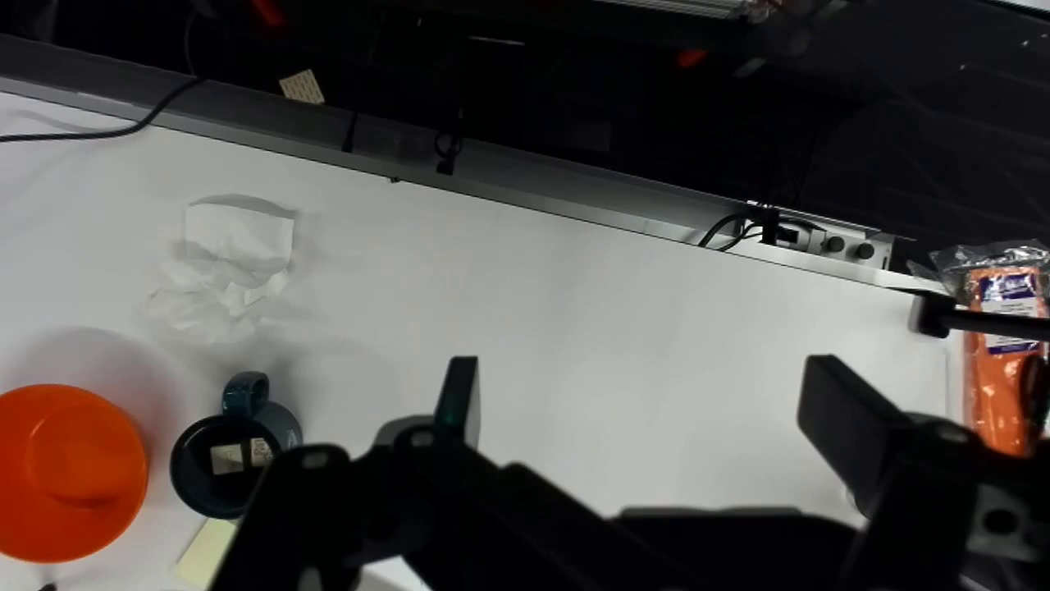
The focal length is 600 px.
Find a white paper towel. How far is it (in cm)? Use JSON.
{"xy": [227, 268], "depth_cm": 64.7}
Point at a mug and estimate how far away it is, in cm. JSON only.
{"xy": [227, 446], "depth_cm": 57.2}
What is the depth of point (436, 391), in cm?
69.1
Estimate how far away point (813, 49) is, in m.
0.65
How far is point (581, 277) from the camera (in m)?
0.71
